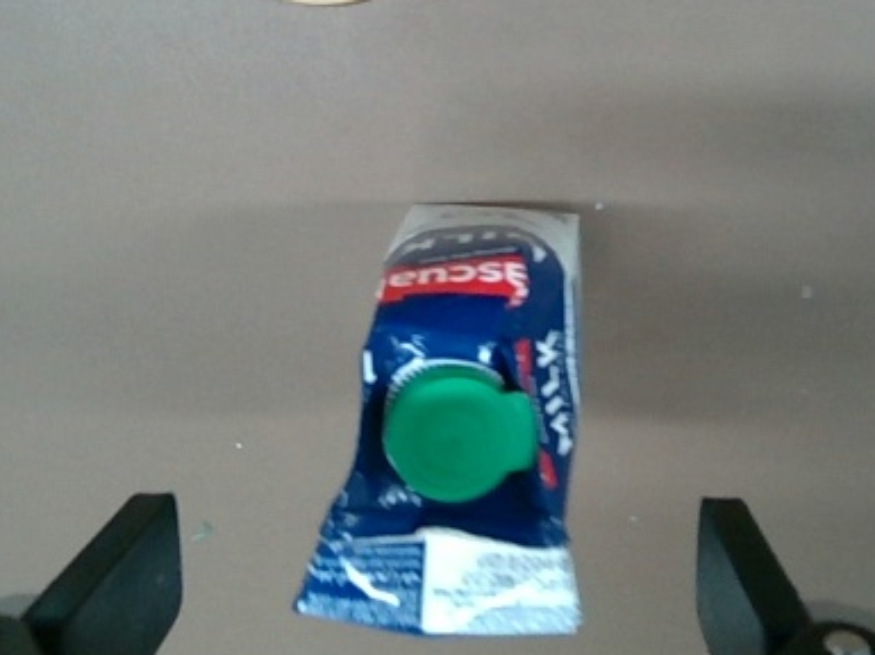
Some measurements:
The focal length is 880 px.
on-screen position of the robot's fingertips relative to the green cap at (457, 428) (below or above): below
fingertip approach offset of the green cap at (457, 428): 43 mm
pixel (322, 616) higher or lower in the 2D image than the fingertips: lower
